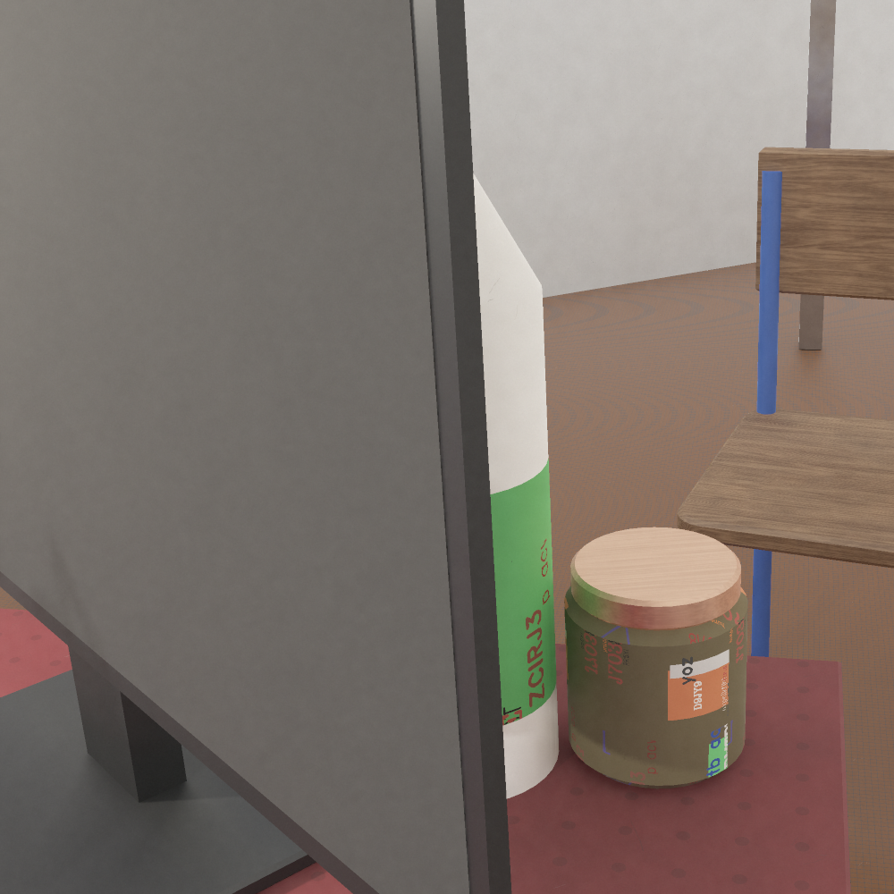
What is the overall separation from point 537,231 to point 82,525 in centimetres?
377.7

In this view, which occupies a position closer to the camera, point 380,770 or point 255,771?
point 380,770

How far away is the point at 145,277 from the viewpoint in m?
0.48

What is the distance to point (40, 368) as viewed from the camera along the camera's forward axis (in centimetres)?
57.9

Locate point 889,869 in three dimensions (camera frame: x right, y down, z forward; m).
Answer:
(0.577, 0.551, 1.879)

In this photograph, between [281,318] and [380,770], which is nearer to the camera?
[281,318]

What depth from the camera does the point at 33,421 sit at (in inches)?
23.75

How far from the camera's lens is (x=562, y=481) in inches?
121.70

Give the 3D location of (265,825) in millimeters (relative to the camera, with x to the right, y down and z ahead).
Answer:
(-81, 169, 644)

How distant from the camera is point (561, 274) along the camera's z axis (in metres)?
4.36

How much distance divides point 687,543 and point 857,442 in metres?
1.42

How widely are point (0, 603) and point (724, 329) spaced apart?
2.13 meters

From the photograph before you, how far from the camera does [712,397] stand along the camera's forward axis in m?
3.50

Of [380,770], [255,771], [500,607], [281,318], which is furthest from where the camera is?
[500,607]

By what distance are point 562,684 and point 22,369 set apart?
12.83 inches

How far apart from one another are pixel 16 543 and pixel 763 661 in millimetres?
387

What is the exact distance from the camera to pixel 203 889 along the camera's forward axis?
0.61 meters

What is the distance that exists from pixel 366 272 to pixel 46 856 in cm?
37.9

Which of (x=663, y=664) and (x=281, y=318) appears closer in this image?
(x=281, y=318)

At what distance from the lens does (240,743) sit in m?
0.52

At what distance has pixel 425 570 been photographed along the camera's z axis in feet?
1.27

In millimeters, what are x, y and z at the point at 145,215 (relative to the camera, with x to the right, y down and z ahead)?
(-97, -74, 463)

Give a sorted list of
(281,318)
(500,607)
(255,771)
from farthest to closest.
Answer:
(500,607) > (255,771) > (281,318)
